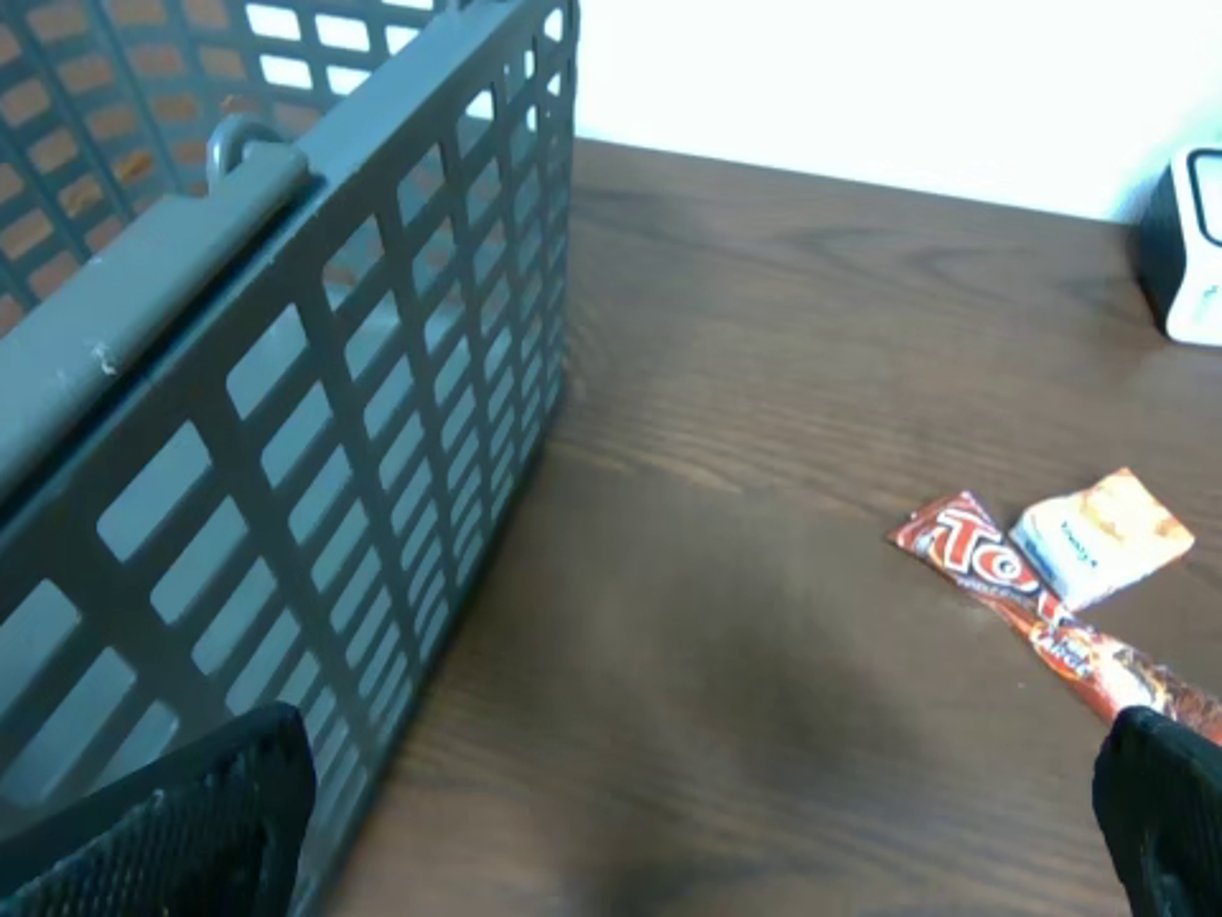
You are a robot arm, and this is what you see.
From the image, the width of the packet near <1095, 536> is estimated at 5 centimeters.
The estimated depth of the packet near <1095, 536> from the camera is 41 centimeters.
